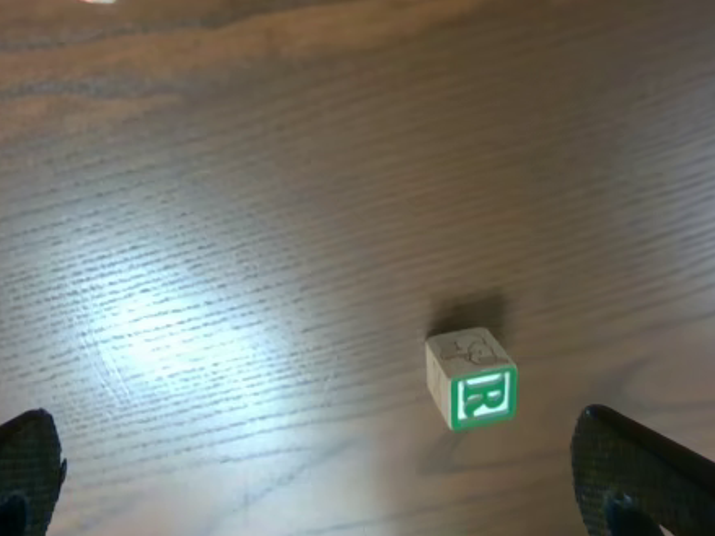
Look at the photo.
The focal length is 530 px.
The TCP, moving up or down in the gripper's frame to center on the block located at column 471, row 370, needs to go 6.6 centimeters down.
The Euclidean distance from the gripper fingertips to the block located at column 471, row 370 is 14.7 centimeters.
